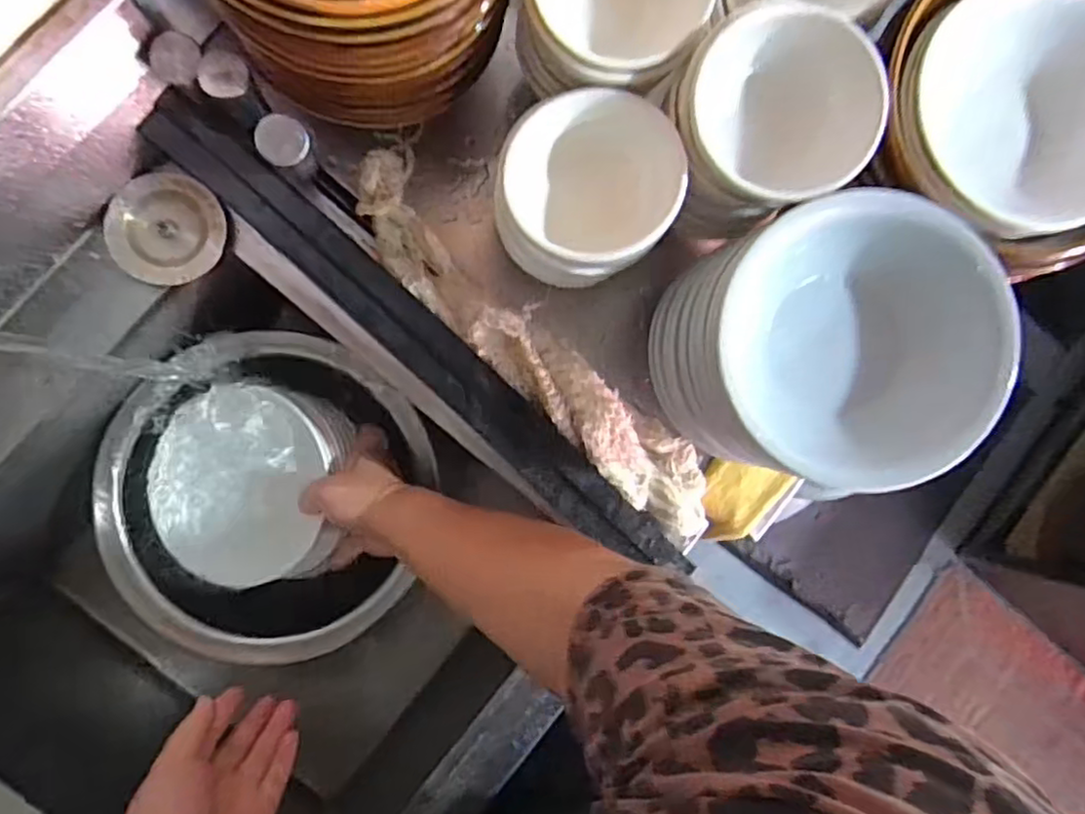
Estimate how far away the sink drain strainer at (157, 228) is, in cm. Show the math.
Edge pixels: (102, 228), (227, 228)
True size ≈ 9.4 cm
Apparent size = 227 - 102 = 125 px
Focal length ≈ 680 px
Distance = focal length × true size / apparent size = 680 × 9.4 / 125 = 51.1 cm
